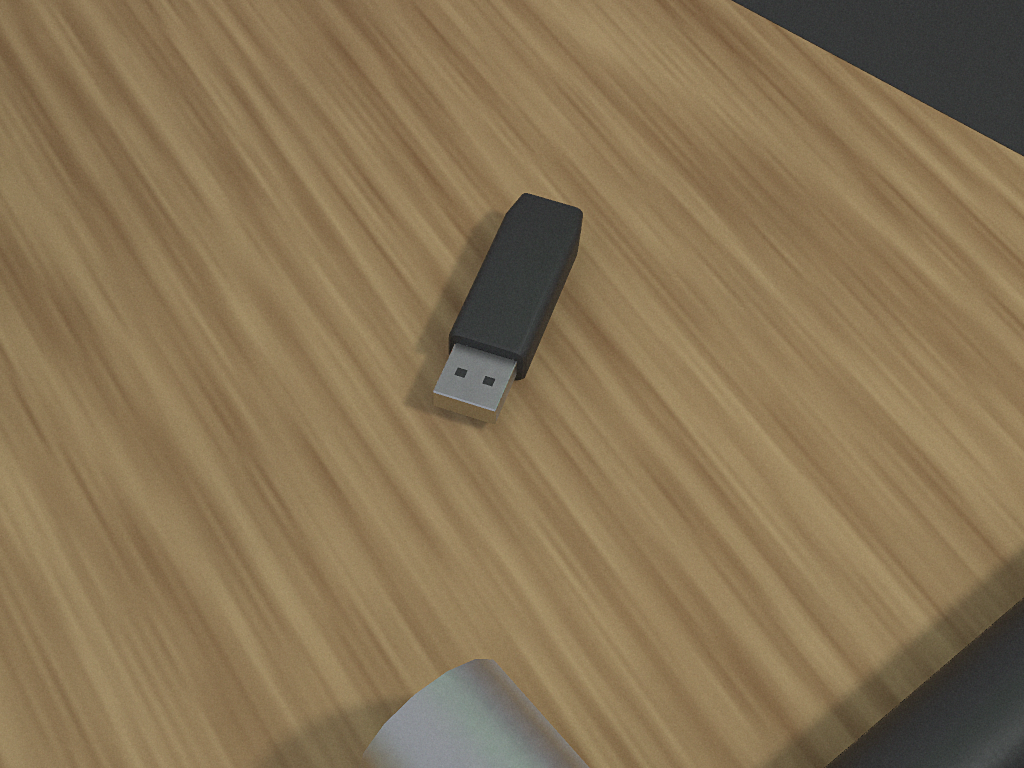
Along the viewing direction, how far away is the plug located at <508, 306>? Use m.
Around 0.299 m.
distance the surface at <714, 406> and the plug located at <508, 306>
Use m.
approx 0.042 m
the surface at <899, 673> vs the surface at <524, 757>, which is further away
the surface at <899, 673>
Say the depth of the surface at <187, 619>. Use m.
It's roughly 0.269 m from the lens.
